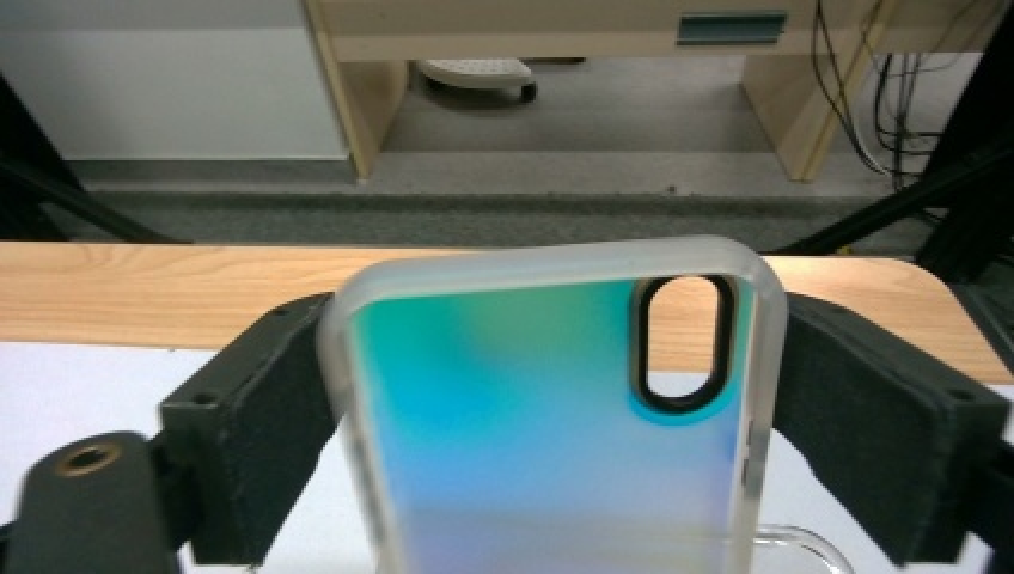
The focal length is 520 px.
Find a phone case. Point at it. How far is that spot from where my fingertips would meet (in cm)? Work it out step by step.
Where the fingertips would meet: at (546, 316), depth ≈ 11.2 cm
Phone case: at (536, 472), depth ≈ 9.5 cm
Forward = object depth - fingertip depth = 9.5 - 11.2 = -1.7 cm
Right of the fingertips ≈ -0.3 cm
Down from the fingertips ≈ 2.8 cm
Total distance = √(forward² + right² + down²) = √((-1.7)² + (-0.3)² + 2.8²) = 3.3 cm
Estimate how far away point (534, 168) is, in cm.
145.9
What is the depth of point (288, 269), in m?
0.318
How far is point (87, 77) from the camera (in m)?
1.268
